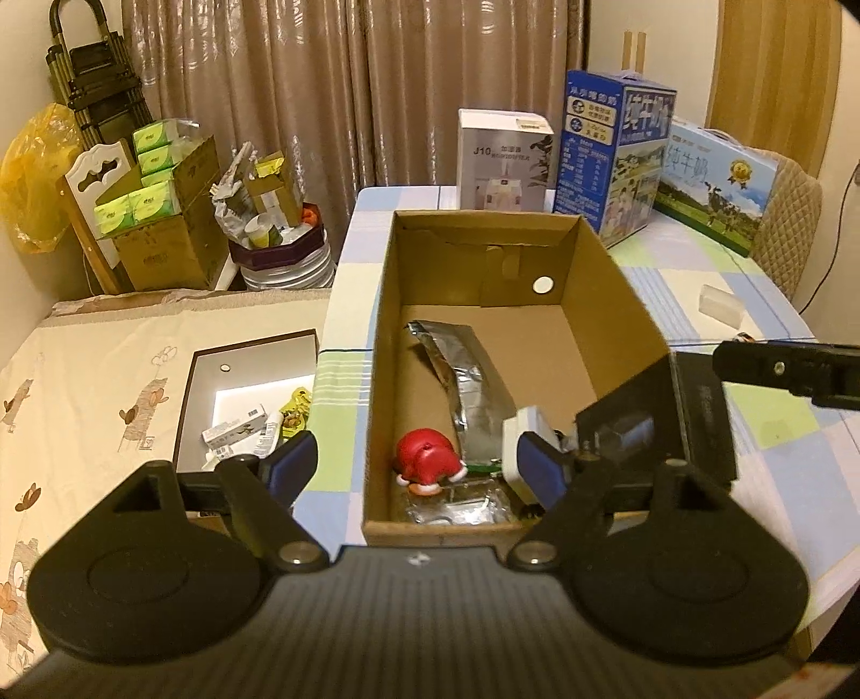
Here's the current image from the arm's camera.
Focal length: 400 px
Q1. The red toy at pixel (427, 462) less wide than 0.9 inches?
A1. no

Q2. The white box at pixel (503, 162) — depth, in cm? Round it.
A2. 53

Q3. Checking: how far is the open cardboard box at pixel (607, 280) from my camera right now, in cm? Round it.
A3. 35

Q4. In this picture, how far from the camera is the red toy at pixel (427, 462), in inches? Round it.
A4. 11

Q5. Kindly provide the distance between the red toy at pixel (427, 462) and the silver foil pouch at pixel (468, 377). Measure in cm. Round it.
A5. 9

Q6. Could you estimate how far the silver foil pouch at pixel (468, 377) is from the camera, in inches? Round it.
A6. 13

